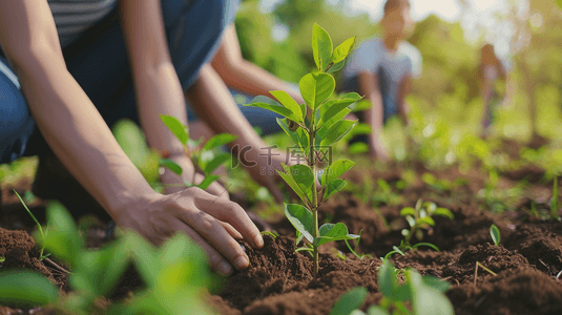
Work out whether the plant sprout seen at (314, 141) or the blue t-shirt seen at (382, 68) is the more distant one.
the blue t-shirt
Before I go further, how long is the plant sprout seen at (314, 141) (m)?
approximately 0.25m
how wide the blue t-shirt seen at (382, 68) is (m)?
approximately 0.43m
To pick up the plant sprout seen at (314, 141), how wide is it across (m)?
approximately 0.10m
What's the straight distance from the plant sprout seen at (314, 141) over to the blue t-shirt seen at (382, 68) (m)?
approximately 1.95m
